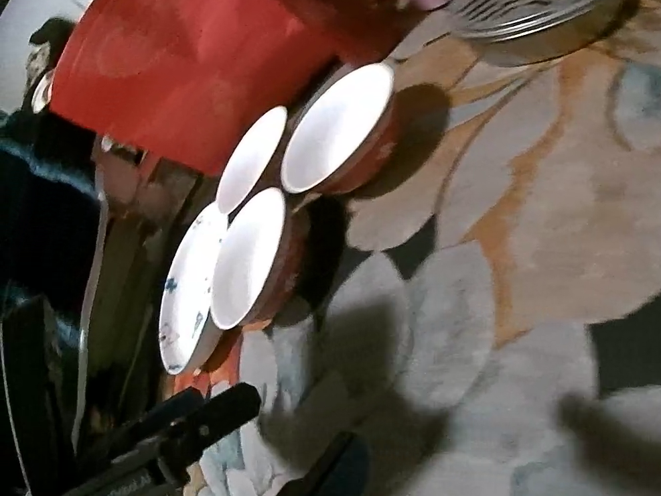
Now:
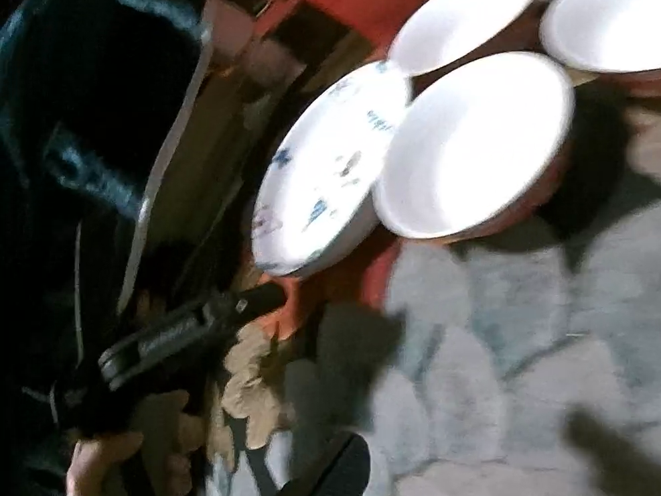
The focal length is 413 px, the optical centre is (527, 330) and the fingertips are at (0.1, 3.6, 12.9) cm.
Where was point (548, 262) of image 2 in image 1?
[308, 326]
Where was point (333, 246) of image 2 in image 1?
[199, 345]
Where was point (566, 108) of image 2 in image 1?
[282, 226]
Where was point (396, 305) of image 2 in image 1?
[244, 376]
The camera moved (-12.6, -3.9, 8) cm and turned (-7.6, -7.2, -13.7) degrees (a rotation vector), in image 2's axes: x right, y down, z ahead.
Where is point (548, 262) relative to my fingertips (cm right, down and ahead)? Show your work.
In image 1: (308, 326)
Lens distortion: too large to triangulate
Estimated depth ≈ 20.3 cm
Right of the camera = (x − centre x) × depth / focal length = (548 − 527) × 20.3 / 413 = 1.0 cm
Down from the camera = (y − centre y) × depth / focal length = (262 − 330) × 20.3 / 413 = -3.3 cm
From the fingertips = (right, down, depth) − fingertips = (1.0, -3.3, 20.3) − (0.1, 3.6, 12.9) = (0.9, -6.9, 7.4) cm
Between the fingers? no
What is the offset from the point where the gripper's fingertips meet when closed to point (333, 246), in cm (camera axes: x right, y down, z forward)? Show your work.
In image 1: (199, 345)
Lens distortion: too large to triangulate
Estimated depth ≈ 23.2 cm
Right of the camera ≈ -12.0 cm
Down from the camera ≈ -5.2 cm
From the fingertips = (right, down, depth) − fingertips = (-12.0, -5.2, 23.2) − (0.1, 3.6, 12.9) = (-12.1, -8.8, 10.3) cm
Between the fingers? no
